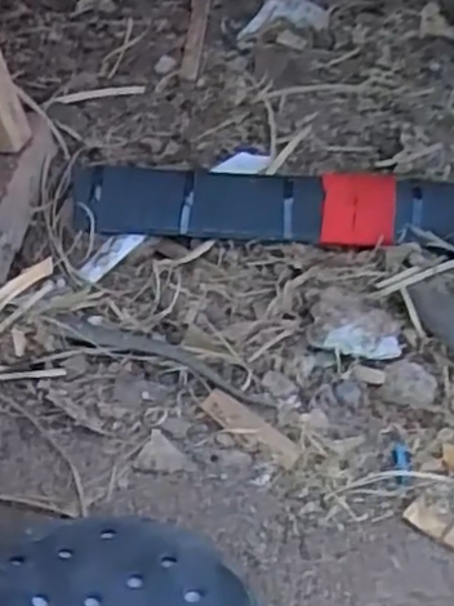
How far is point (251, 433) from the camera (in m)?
0.506
